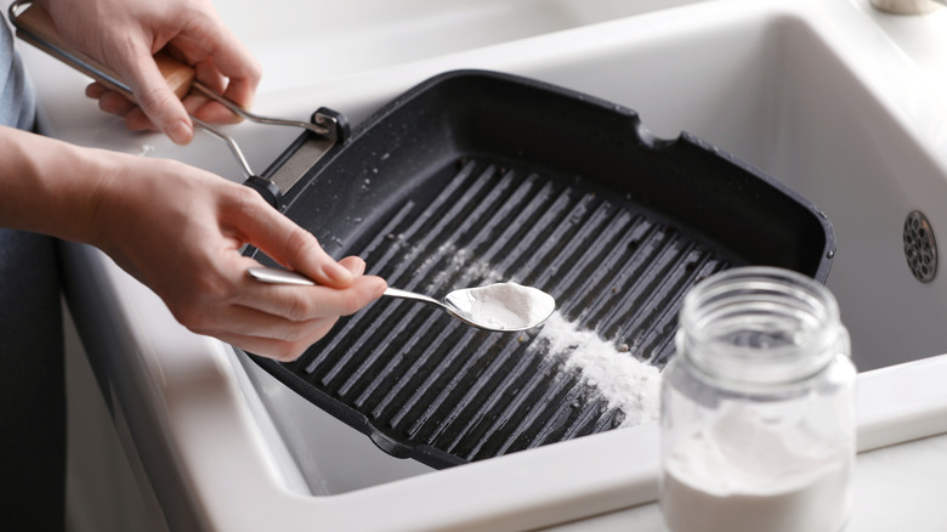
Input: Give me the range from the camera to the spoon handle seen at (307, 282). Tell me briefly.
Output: Depth: 0.677 m.
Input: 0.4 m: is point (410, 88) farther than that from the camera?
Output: Yes
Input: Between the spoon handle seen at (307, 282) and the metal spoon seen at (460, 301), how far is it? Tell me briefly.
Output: Around 0.127 m, point to point.
